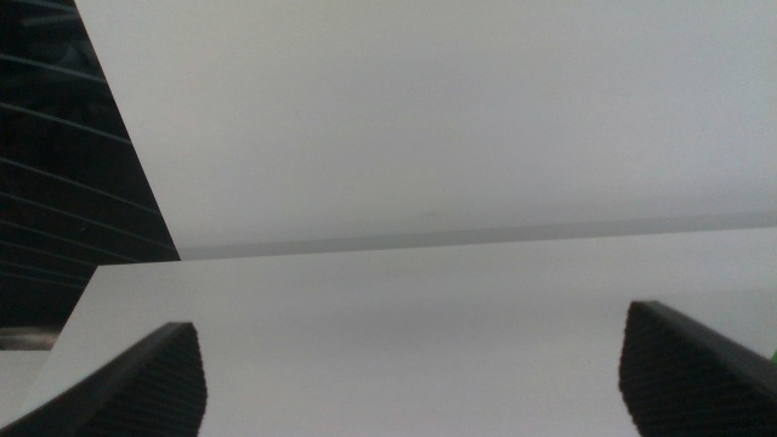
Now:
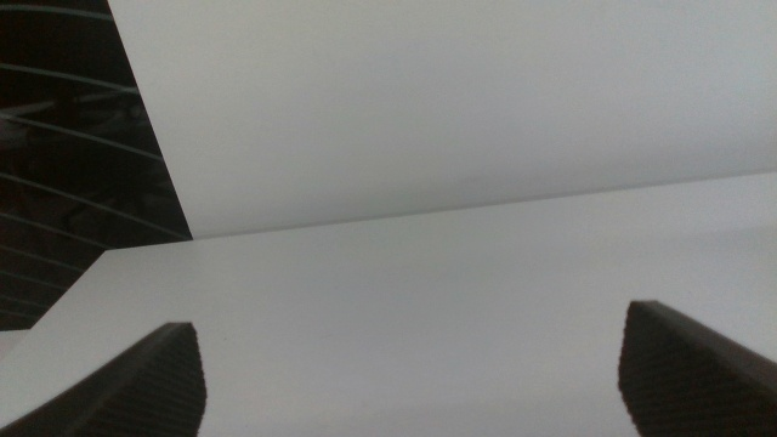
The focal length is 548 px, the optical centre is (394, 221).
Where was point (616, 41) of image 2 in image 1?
[563, 116]
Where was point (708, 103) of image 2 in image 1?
[635, 167]
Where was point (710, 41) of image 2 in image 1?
[643, 120]
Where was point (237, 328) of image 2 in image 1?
[230, 368]
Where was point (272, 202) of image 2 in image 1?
[252, 225]
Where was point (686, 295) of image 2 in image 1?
[586, 361]
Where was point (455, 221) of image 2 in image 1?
[414, 259]
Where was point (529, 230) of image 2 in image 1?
[475, 276]
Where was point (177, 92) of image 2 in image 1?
[165, 135]
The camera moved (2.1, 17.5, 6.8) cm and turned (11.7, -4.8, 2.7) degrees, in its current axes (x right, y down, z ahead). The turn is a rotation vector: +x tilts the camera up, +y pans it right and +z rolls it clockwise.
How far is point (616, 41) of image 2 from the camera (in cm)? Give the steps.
Same point in image 1: (563, 116)
Lens distortion: small
With the camera's turn undone = (563, 116) rotated by (-11.7, 4.8, -2.7) degrees = (608, 219)
Disparity in y = 219 - 41 = 178 px
Pixels from centre = 219 - 221 = -2 px
Depth = (focal length * move down - pixels from centre * move ahead) / disparity = (548 * 17.5 - (-2) * 6.8) / 178 = (9590 - (-13.6)) / 178 = 9603.6 / 178 = 54.0 cm
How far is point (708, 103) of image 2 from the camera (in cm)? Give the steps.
Same point in image 1: (635, 167)
Lens distortion: small
With the camera's turn undone = (635, 167) rotated by (-11.7, 4.8, -2.7) degrees = (691, 266)
Disparity in y = 266 - 103 = 163 px
Pixels from centre = 266 - 221 = 45 px
Depth = (focal length * move down - pixels from centre * move ahead) / disparity = (548 * 17.5 - 45 * 6.8) / 163 = (9590 - 306) / 163 = 9284 / 163 = 57.0 cm
